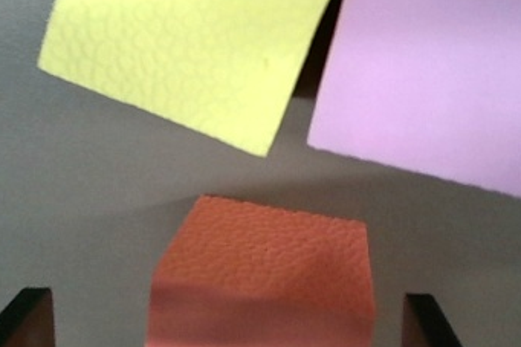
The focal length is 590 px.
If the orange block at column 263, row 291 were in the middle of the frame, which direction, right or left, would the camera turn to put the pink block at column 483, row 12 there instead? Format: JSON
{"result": "right"}

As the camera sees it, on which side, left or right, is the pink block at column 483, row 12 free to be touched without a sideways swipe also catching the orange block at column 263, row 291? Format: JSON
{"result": "right"}

